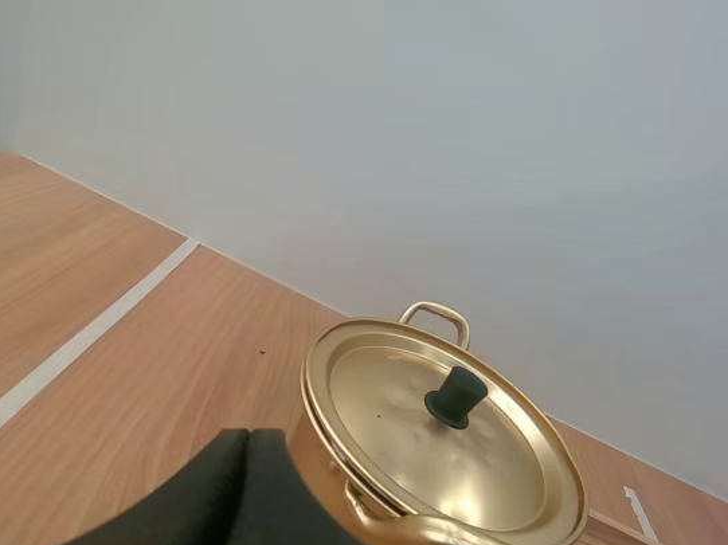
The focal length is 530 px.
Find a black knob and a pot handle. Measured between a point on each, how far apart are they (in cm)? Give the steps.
Black knob: pixel (464, 389), depth ~ 27.1 cm
Pot handle: pixel (446, 533), depth ~ 20.0 cm
Gap across the image ~ 5.4 cm
Depth gap = 27.1 - 20.0 = 7.1 cm
Total distance = sqrt(gap across the image**2 + depth gap**2) = sqrt(5.4**2 + 7.1**2) = 8.9 cm
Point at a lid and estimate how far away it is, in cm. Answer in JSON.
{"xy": [434, 432], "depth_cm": 26.7}
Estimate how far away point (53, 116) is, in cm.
46.3
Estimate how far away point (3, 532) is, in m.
0.215
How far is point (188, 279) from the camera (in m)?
0.433
